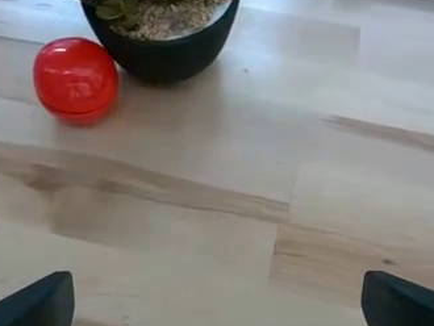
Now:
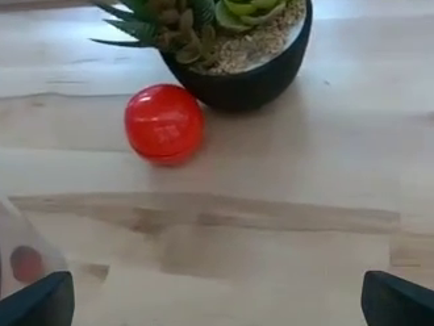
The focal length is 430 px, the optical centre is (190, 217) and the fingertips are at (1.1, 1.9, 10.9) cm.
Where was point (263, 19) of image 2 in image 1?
out of view
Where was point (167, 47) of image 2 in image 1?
out of view
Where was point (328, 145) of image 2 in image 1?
[238, 130]
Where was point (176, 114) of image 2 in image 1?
[90, 72]
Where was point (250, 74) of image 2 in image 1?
[170, 44]
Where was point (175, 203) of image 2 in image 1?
[77, 164]
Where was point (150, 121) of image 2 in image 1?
[62, 74]
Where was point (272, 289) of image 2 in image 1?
[162, 263]
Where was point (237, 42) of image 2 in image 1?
[161, 9]
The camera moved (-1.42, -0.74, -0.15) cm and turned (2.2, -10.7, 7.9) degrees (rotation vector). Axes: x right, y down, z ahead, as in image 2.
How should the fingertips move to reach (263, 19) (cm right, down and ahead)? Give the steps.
Same point in image 1: out of view, so can't triangulate
Estimated depth ≈ 25.5 cm
Right of the camera ≈ 4.4 cm
Down from the camera ≈ -11.9 cm
From the fingertips = (right, down, depth) - fingertips = (4.4, -11.9, 25.5) - (1.1, 1.9, 10.9) = (3.3, -13.8, 14.6) cm
If I closed now, would that point be between the fingertips? no
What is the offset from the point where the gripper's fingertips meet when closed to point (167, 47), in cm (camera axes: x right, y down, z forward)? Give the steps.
Same point in image 1: out of view, so can't triangulate
Estimated depth ≈ 26.0 cm
Right of the camera = (x - centre x) * depth / focal length = (167 - 190) * 26.0 / 430 = -1.4 cm
Down from the camera = (y - centre y) * depth / focal length = (47 - 217) * 26.0 / 430 = -10.3 cm
From the fingertips = (right, down, depth) - fingertips = (-1.4, -10.3, 26.0) - (1.1, 1.9, 10.9) = (-2.5, -12.2, 15.1) cm
If I closed now, would that point be between the fingertips? no
